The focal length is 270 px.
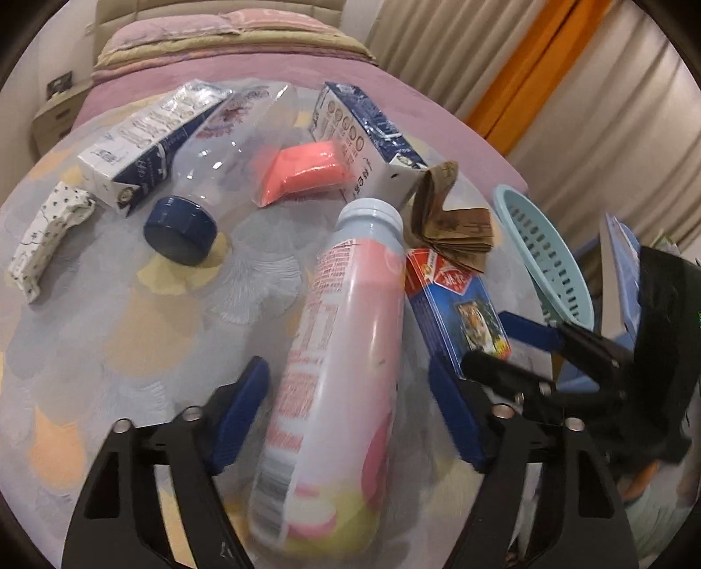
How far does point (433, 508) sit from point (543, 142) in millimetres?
1940

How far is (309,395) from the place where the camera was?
8.1 centimetres

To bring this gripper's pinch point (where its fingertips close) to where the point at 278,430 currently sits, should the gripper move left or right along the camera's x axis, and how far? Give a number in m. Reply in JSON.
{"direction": "left", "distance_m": 0.024}

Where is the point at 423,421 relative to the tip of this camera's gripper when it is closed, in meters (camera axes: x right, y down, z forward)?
(0.040, 0.038, 0.002)

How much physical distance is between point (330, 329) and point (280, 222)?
94 millimetres

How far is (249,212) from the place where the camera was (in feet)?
0.51

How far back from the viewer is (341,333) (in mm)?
94

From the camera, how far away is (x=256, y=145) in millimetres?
143

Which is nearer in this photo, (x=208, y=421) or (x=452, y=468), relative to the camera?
(x=208, y=421)

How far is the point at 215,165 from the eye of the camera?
0.405 feet

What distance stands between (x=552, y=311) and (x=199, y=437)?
347 mm

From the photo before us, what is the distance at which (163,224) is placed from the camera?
9.9 centimetres

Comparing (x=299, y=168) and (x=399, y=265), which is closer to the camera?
(x=399, y=265)

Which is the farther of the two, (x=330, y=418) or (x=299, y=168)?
(x=299, y=168)

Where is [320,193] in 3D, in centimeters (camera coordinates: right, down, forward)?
(-2.2, -7.0, 18.5)

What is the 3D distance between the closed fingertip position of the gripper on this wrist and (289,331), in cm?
3.4

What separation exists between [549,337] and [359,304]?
153 millimetres

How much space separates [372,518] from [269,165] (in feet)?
0.65

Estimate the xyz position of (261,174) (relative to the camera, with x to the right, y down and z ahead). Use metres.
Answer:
(-0.059, -0.076, 0.160)

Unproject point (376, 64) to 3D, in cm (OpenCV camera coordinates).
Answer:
(22.8, -203.6, 178.4)

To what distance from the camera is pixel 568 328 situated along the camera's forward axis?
0.488ft

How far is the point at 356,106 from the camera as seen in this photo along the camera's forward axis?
170 mm

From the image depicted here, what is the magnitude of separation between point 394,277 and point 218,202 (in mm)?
105

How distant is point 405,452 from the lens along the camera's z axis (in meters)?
0.12

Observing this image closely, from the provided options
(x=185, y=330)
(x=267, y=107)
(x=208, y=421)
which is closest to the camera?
(x=208, y=421)

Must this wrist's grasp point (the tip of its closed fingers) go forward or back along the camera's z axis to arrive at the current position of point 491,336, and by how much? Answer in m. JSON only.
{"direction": "forward", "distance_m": 0.024}

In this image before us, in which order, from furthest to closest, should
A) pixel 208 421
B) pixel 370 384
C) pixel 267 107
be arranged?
1. pixel 267 107
2. pixel 370 384
3. pixel 208 421
